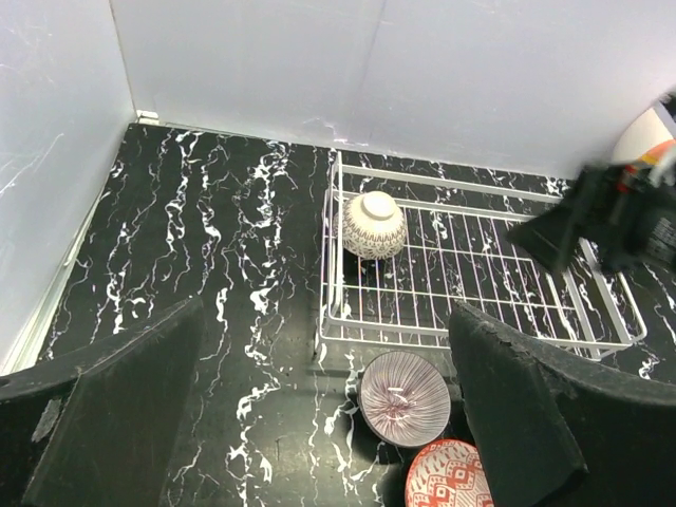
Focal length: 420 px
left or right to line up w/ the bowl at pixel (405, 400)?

right

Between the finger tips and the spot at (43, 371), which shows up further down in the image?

the spot at (43, 371)

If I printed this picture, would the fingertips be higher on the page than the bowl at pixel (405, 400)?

yes

